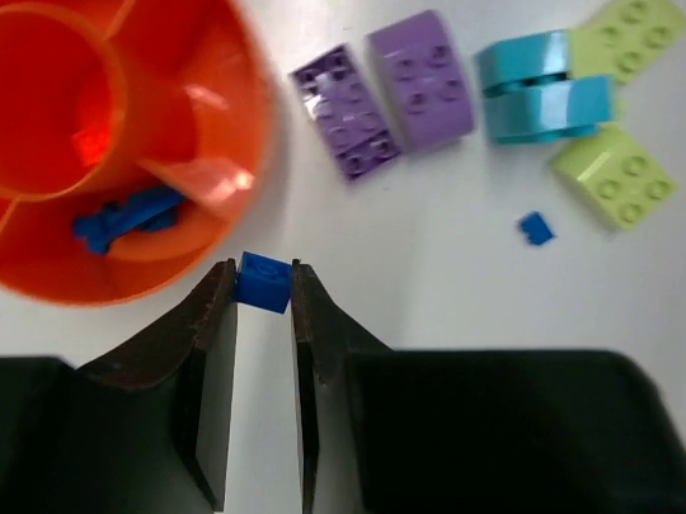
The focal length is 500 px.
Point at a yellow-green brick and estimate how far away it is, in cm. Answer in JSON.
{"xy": [607, 165], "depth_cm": 24.0}
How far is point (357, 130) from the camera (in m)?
0.25
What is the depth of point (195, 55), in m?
0.24
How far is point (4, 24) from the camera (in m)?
0.16
